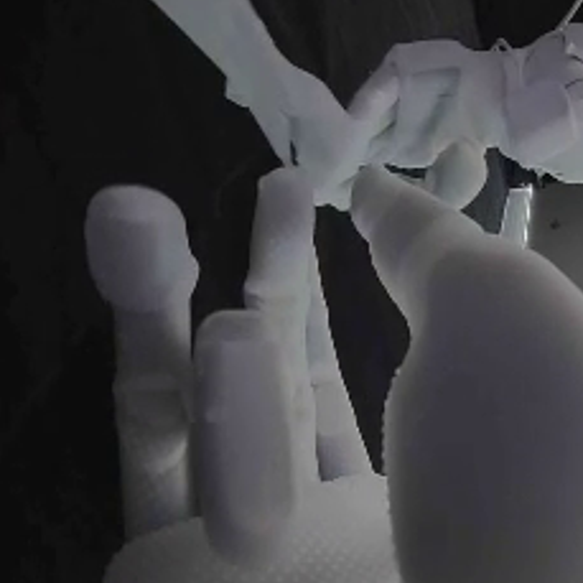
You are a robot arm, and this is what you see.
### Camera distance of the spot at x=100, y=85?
0.497 m

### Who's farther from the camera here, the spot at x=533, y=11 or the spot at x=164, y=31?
the spot at x=533, y=11

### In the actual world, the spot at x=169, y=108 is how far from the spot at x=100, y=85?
0.129 m

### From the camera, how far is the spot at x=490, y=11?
1.955 m

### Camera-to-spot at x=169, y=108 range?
0.587 m

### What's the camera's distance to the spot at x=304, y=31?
0.804 m

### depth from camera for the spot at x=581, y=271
1.686 m

